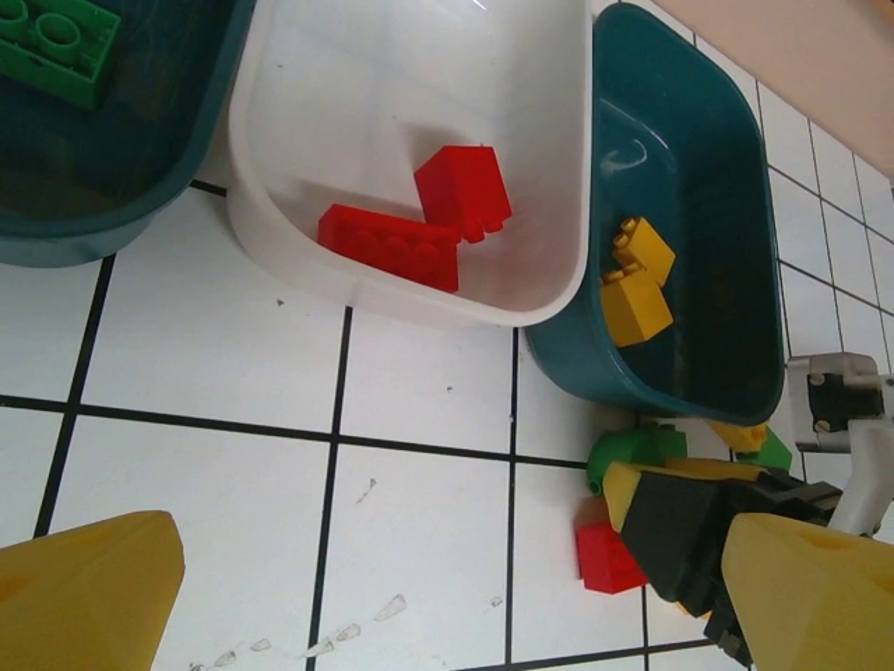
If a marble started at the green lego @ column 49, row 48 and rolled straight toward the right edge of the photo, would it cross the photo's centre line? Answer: yes
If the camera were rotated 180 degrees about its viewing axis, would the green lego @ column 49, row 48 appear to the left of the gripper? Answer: no
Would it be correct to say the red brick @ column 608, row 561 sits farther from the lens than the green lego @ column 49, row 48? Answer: yes
